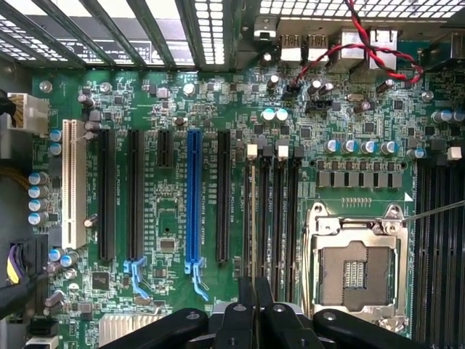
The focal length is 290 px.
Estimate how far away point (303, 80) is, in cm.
20.2
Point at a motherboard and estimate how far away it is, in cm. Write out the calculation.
Pixel: (189, 182)
Endpoints: (33, 210), (414, 200)
Size in the image = sqrt((414 - 33)^2 + (210 - 200)^2) = 381 px
Actual size ≈ 26.9 cm
Distance = focal length * actual size / size in the image = 290 * 26.9 / 381 = 20.5 cm
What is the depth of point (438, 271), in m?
0.205
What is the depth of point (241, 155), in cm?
20.4
